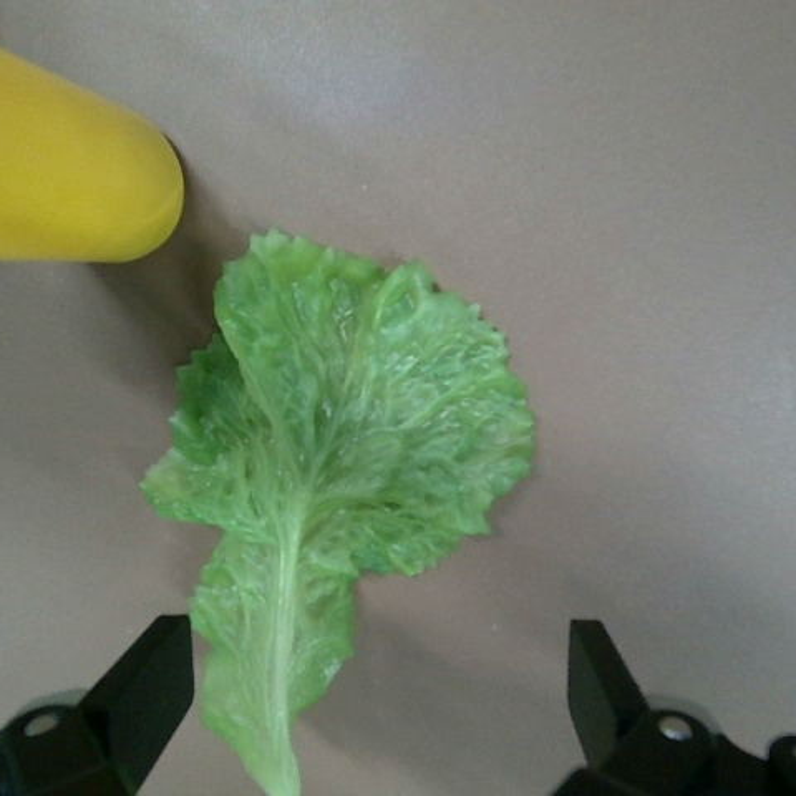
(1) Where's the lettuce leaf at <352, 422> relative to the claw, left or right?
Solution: left
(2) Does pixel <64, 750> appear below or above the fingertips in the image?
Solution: below
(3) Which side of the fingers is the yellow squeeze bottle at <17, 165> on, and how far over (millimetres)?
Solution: left 72 mm
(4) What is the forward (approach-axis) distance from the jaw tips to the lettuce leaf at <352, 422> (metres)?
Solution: 0.042 m
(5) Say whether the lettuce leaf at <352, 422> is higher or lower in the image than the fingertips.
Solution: higher
